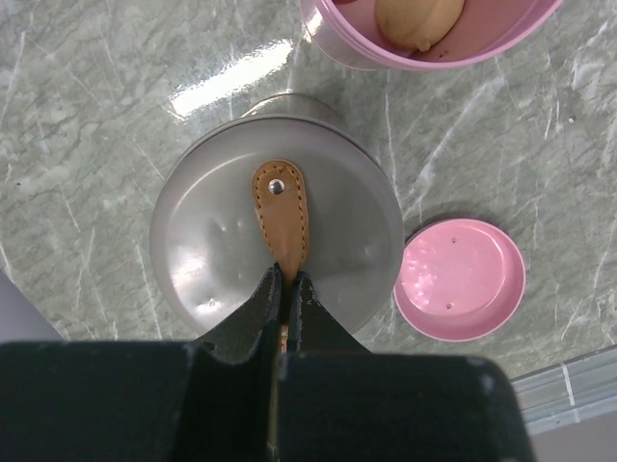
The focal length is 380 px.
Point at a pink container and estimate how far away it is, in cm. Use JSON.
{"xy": [492, 26], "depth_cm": 17.7}
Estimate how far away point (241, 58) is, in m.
0.283
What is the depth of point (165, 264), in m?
0.152
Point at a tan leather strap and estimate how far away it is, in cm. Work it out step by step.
Pixel: (280, 196)
Edges: (260, 225), (308, 217)
Span in pixels = sqrt((308 - 260)^2 + (225 - 217)^2) = 49 px
Physical span: about 1.8 cm
Depth = focal length * physical span / span in pixels = 380 * 1.8 / 49 = 14.0 cm
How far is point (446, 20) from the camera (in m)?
0.219
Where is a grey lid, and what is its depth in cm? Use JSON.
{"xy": [210, 257], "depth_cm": 15.1}
